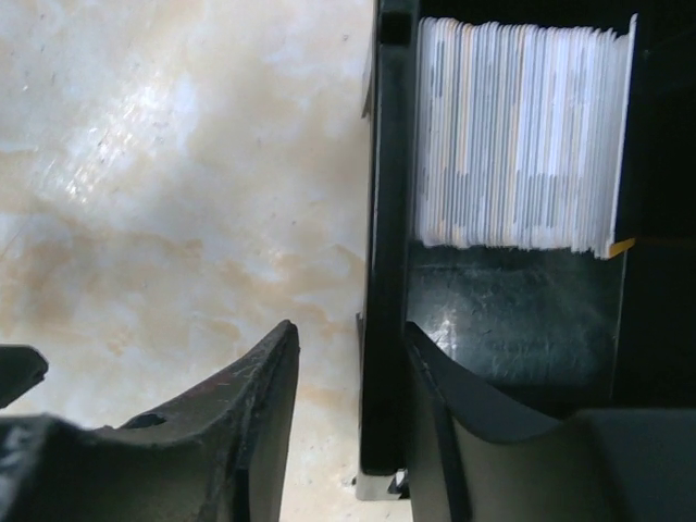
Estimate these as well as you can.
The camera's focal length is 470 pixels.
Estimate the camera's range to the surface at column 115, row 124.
Looks like 7.1 inches.
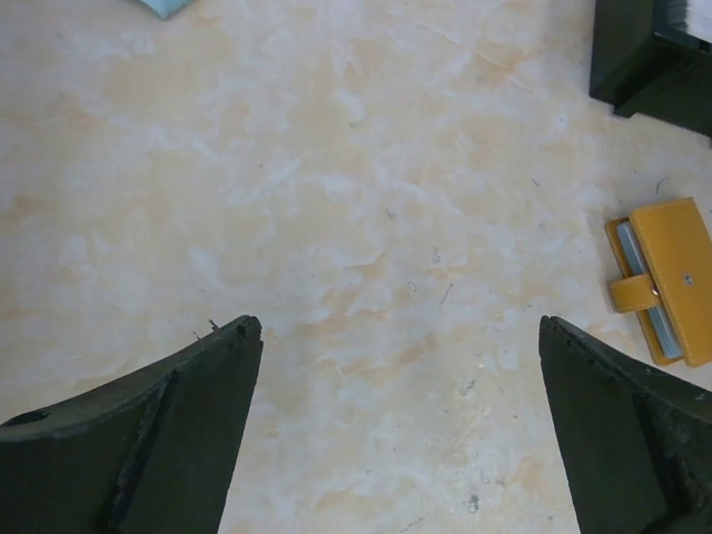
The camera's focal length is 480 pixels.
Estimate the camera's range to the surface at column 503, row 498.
Looks like 10.6 inches.
